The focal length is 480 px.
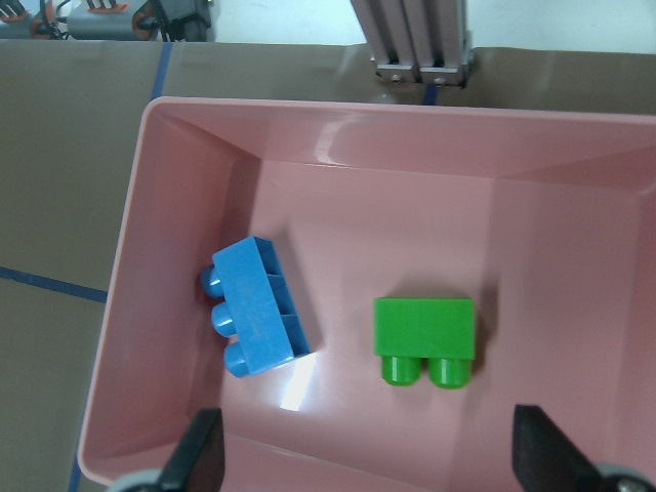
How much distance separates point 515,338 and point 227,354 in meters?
0.20

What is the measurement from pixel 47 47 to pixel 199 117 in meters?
0.28

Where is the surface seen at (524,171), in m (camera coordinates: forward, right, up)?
(0.312, 0.127, 0.049)

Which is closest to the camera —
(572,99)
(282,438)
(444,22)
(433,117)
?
(433,117)

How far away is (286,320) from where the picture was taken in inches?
13.50

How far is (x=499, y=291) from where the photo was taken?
0.33 meters

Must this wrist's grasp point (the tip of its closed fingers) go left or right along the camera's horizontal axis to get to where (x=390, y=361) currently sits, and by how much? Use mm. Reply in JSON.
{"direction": "right", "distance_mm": 28}

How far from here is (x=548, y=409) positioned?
1.020 ft

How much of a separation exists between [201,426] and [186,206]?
0.25m

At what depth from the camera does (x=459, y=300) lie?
0.986 feet

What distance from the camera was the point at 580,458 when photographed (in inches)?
4.45

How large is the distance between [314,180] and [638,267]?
0.23 m

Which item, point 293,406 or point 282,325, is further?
point 293,406

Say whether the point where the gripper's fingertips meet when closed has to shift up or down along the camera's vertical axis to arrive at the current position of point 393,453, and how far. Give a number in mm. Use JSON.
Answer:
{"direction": "down", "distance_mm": 89}

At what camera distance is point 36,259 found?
45.4cm

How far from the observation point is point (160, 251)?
1.094ft

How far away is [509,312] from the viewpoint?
0.32 m

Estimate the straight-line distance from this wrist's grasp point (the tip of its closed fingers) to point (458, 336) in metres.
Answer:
0.15

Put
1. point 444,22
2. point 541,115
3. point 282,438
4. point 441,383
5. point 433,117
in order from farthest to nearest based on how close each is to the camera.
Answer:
point 282,438 > point 441,383 > point 444,22 > point 433,117 > point 541,115

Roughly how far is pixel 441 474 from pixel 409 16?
0.29 m

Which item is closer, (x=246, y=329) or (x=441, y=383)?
(x=441, y=383)

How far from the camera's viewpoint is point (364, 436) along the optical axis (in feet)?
1.13

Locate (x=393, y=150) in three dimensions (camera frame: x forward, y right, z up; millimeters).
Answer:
(314, 41, 63)

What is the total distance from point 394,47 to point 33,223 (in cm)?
37.5

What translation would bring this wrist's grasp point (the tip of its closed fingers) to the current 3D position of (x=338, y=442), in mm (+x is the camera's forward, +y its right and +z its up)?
(189, -5, -86)

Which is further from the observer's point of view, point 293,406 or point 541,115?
point 293,406

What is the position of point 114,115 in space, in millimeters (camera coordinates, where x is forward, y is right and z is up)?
(444, -201, 122)
